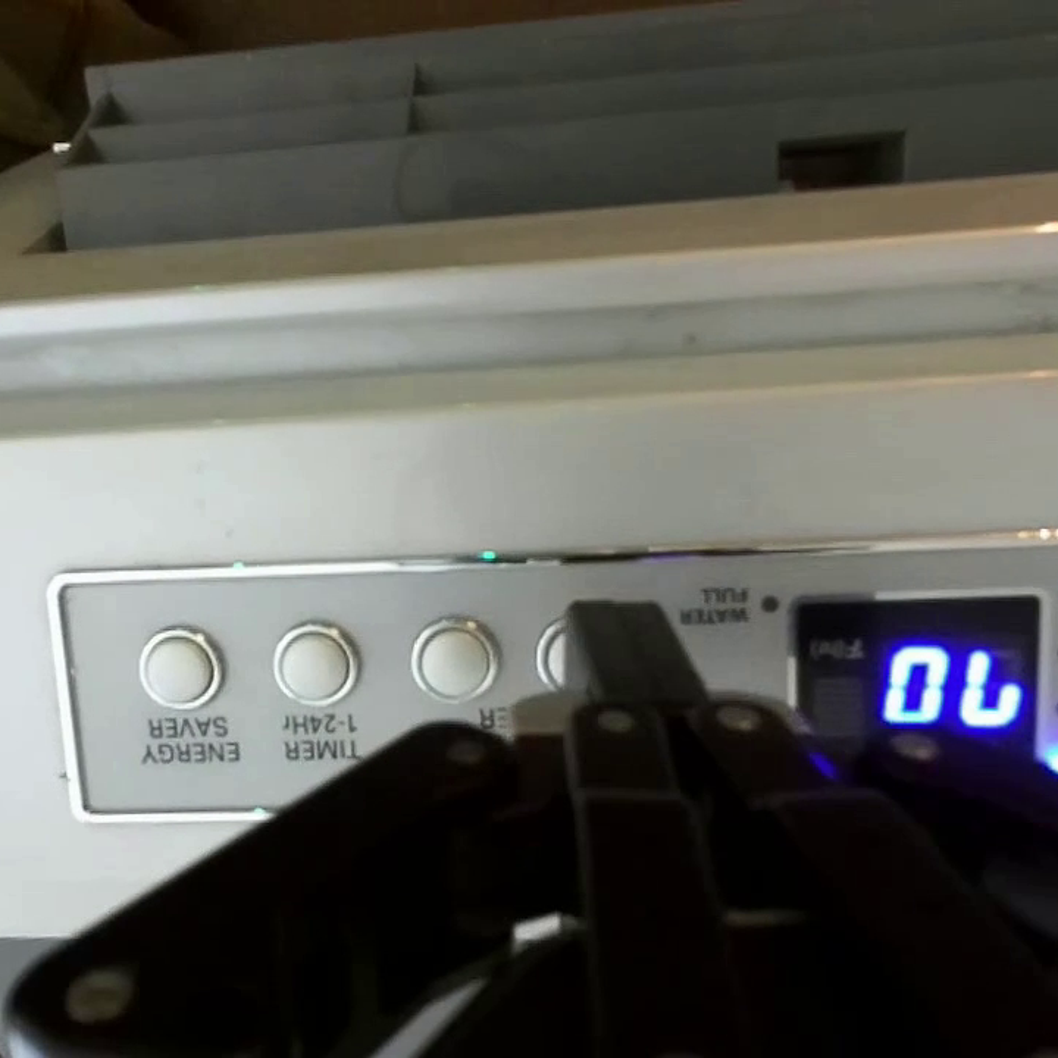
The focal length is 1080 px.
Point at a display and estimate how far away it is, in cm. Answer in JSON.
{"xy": [908, 663], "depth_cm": 18.6}
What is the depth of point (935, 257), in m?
0.185
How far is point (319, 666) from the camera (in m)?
0.198
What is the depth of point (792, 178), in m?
0.239
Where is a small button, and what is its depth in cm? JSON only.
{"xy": [177, 656], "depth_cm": 20.0}
